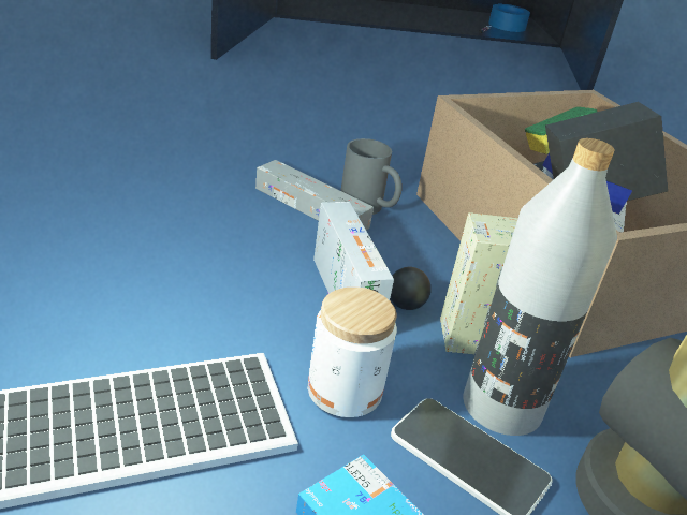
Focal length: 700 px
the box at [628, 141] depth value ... 84.1 centimetres
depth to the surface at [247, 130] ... 126.0 centimetres
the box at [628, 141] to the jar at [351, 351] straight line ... 44.3 centimetres
